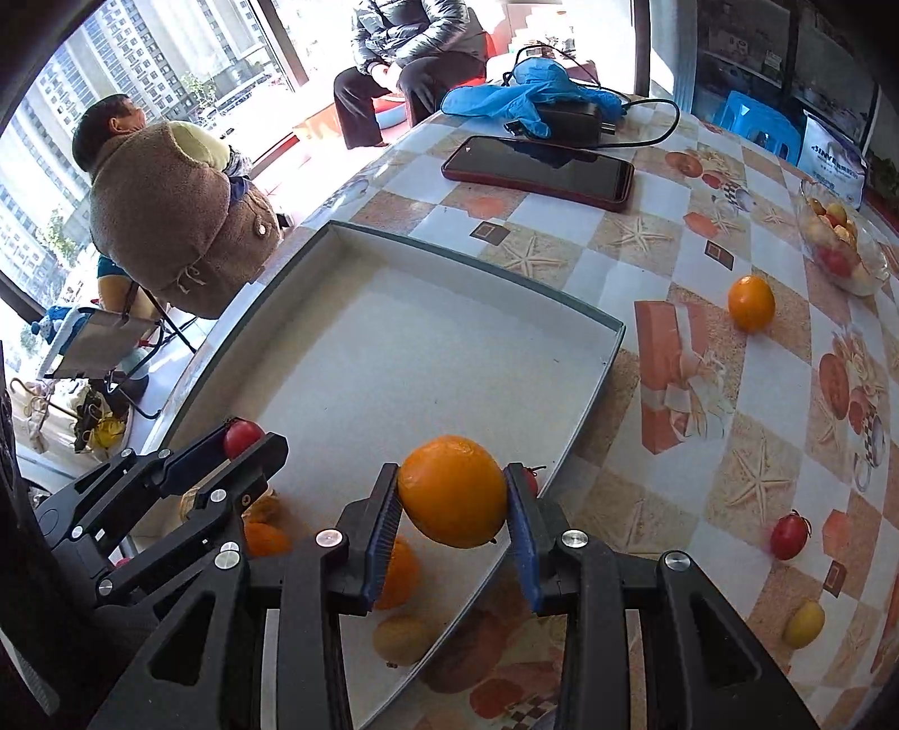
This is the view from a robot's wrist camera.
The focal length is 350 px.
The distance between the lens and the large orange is 10.1 cm.
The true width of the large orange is 3.3 cm.
